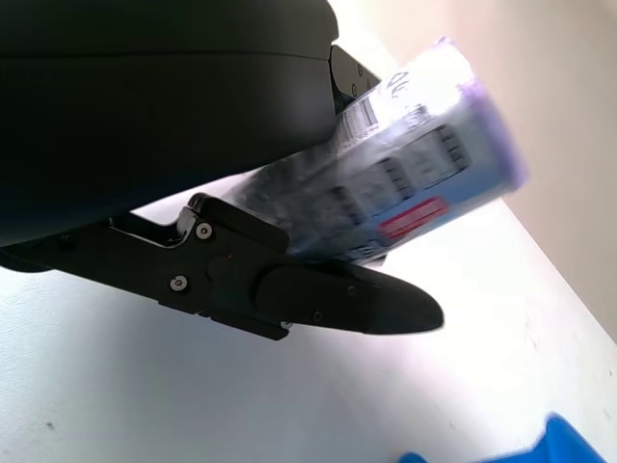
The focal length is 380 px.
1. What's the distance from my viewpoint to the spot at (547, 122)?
about 19.5 inches
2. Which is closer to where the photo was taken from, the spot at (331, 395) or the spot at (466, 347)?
the spot at (331, 395)
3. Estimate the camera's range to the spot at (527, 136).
about 20.1 inches
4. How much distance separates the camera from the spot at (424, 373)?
about 8.5 inches
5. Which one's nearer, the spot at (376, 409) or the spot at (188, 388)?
the spot at (188, 388)
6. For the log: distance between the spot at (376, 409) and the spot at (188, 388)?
about 3.6 inches
